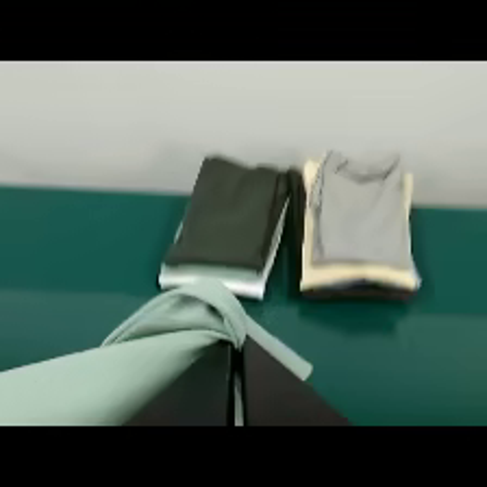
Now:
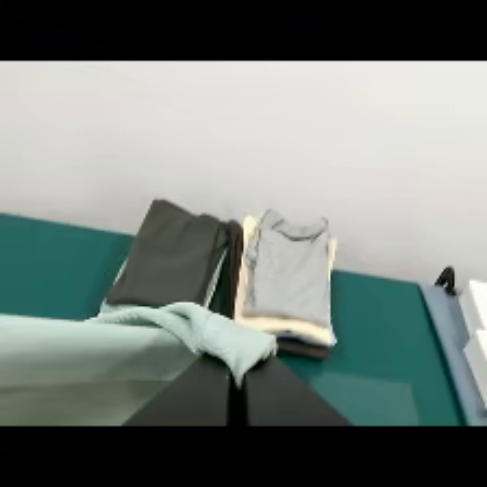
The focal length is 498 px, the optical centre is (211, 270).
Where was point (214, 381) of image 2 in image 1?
on the gripper
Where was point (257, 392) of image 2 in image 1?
on the gripper
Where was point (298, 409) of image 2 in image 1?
on the gripper
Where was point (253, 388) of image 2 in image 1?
on the gripper
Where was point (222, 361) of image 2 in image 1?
on the gripper
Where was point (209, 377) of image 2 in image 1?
on the gripper
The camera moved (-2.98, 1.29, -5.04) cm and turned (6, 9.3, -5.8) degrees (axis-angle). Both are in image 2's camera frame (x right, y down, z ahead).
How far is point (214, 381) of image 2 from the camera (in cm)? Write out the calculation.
Match in image 1: it moves with the camera, so can't triangulate
Estimated depth ≈ 12.8 cm
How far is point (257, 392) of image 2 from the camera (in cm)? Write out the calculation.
Match in image 1: it moves with the camera, so can't triangulate
Estimated depth ≈ 12.3 cm
